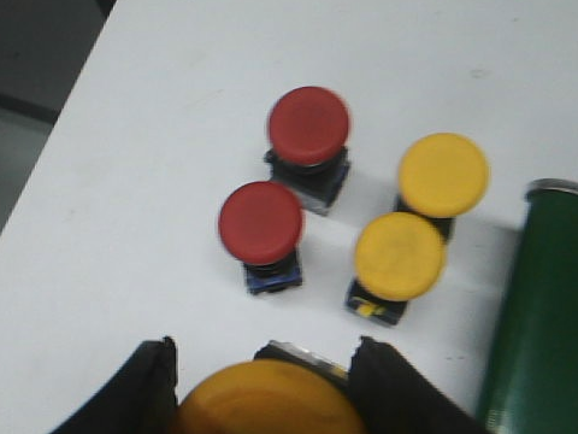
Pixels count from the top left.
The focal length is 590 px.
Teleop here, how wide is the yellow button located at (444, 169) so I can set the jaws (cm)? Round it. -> 4
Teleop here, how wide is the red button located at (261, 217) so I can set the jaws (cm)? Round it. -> 4
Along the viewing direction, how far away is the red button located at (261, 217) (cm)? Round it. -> 26
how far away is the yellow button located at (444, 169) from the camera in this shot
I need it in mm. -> 254
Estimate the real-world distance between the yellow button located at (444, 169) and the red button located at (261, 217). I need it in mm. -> 81
